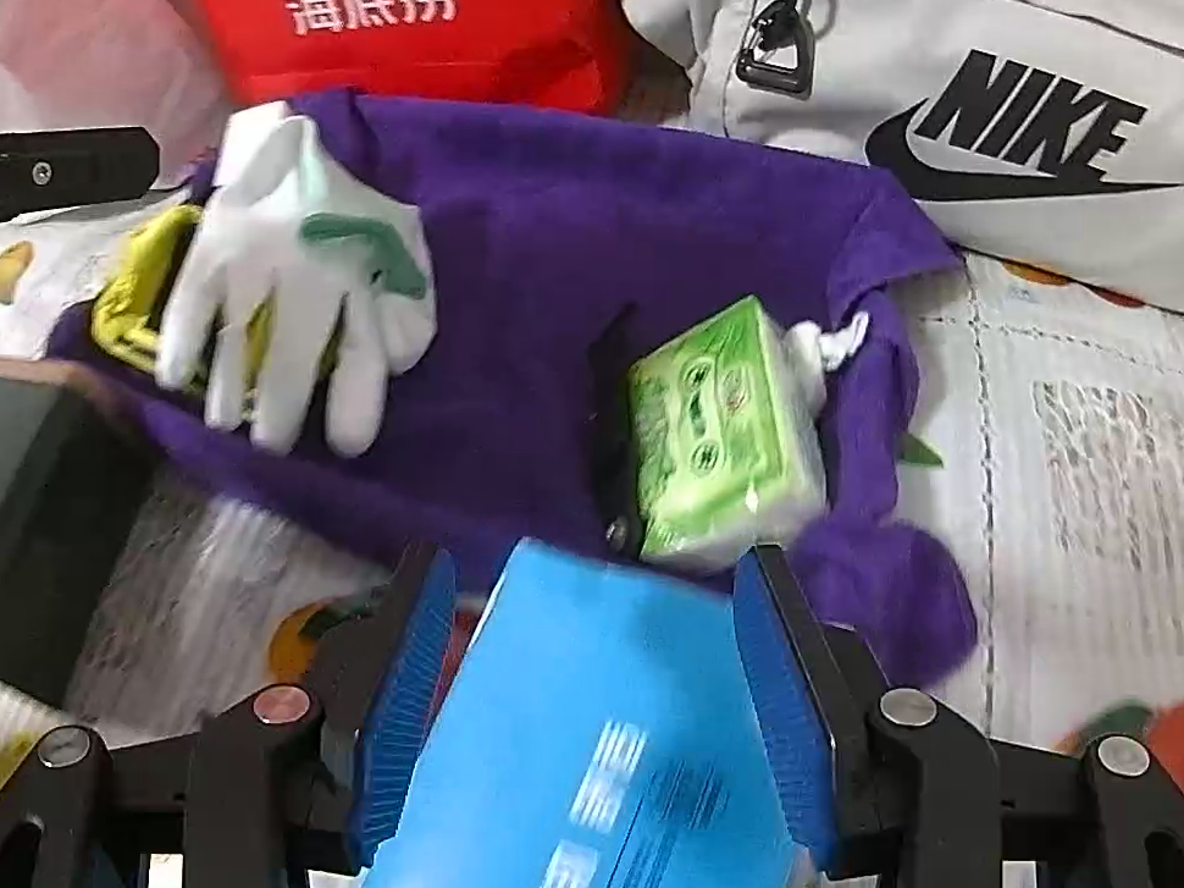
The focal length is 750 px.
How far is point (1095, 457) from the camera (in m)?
0.24
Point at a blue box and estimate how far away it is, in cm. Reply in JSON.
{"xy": [579, 823], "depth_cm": 13.5}
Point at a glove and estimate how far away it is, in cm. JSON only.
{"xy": [286, 286], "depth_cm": 25.6}
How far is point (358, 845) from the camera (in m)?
0.06
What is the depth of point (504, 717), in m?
0.15
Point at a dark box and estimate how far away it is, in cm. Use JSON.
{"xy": [5, 518], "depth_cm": 19.3}
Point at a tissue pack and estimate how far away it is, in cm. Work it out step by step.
Location: (725, 433)
Endpoints: (711, 571), (755, 298)
Span in pixels = √((755 − 711)² + (571 − 298)²) = 277 px
Actual span ≈ 8.6 cm
Depth = focal length × actual span ÷ span in pixels = 750 × 8.6 ÷ 277 = 23.3 cm
